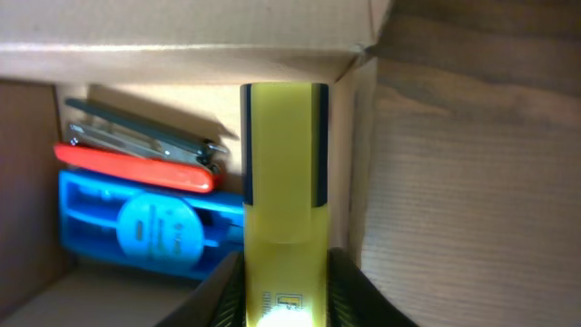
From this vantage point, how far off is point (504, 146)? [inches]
Roughly 6.9in from the viewpoint.
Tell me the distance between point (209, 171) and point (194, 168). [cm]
roughly 0.8cm
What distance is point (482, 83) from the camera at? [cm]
16.9cm, roughly.
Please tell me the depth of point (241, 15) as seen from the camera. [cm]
Looks like 8.3cm.
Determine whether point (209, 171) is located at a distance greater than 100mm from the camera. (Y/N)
Y
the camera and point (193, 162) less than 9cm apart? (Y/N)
N
